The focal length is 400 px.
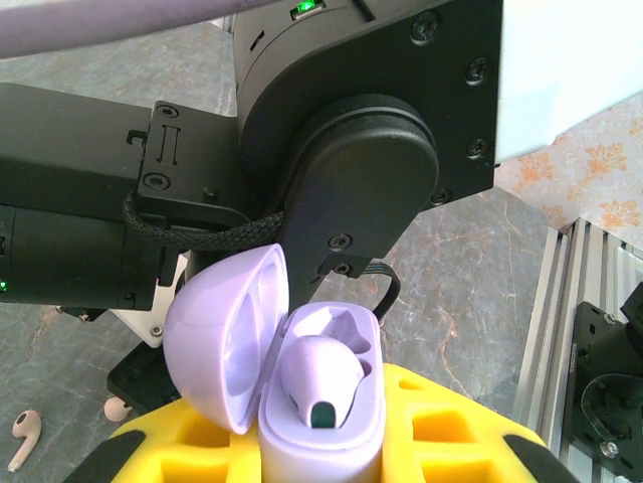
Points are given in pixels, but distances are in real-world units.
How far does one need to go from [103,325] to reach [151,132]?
0.780 ft

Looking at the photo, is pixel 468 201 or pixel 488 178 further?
pixel 468 201

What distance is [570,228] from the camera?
64.6cm

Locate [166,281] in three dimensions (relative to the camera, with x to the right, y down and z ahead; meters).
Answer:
(-0.055, 0.014, 0.145)

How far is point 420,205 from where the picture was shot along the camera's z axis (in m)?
0.10

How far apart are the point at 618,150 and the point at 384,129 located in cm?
65.9

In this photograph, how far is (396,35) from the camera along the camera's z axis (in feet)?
0.26

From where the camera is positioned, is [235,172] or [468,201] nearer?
[235,172]

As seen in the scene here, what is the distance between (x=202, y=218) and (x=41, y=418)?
0.773 ft

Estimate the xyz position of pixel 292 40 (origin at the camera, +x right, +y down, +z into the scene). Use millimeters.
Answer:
(-5, -44, 86)

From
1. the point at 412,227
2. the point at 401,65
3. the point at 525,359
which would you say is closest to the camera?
the point at 401,65

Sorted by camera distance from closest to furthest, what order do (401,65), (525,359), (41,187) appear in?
1. (401,65)
2. (41,187)
3. (525,359)

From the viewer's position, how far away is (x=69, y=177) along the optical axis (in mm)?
106

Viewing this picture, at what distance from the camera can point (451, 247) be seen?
0.50 m

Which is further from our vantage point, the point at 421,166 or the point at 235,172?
the point at 235,172

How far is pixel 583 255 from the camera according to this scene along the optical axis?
57.2 cm

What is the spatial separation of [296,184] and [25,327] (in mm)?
299

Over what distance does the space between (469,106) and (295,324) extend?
0.214 feet

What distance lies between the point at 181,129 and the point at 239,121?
0.04m

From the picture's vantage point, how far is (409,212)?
0.10 metres

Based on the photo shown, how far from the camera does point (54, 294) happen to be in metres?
0.12

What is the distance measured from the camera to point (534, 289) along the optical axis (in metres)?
0.49

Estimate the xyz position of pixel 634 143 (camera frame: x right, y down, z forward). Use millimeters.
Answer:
(452, -141, 557)
